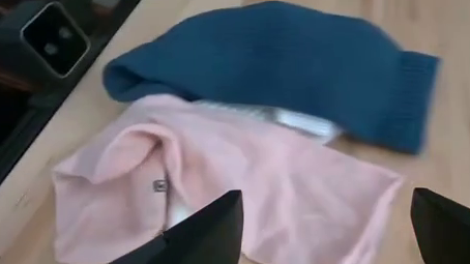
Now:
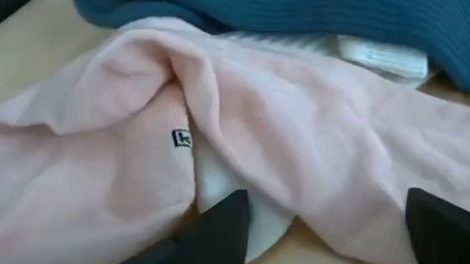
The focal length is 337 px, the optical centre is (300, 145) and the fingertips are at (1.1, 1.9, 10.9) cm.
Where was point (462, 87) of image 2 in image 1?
[362, 141]
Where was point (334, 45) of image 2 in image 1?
[271, 111]
